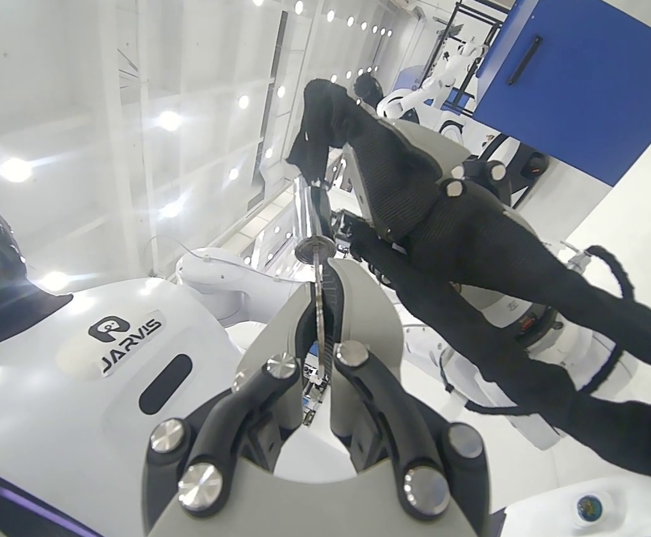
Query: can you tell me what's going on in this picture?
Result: a grey and black robot gripper is holding a thin shiny metal object in a bright white room, with another robot arm in a black sleeve right next to it and more robots and a blue cabinet around.
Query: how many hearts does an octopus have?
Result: an octopus has three hearts.
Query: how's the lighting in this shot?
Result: very bright, with glaring ceiling lights
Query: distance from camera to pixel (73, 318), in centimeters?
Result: 30.2
